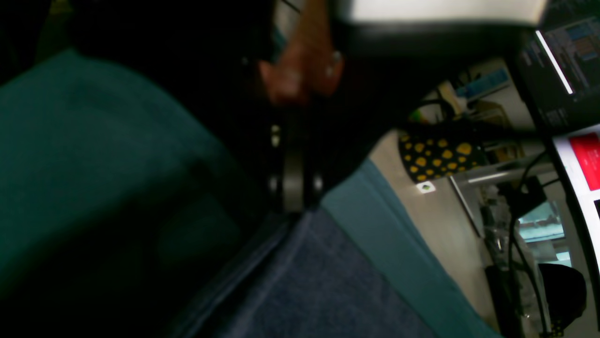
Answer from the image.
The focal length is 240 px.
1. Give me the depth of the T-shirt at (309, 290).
15.8 cm
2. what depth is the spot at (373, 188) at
28.0 cm
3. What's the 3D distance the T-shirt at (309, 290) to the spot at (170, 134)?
12.5 cm
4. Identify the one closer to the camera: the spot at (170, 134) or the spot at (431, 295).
The spot at (170, 134)
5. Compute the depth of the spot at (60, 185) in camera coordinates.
8.9 cm
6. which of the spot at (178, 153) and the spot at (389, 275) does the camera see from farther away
The spot at (389, 275)
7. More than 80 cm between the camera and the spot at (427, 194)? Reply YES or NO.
NO
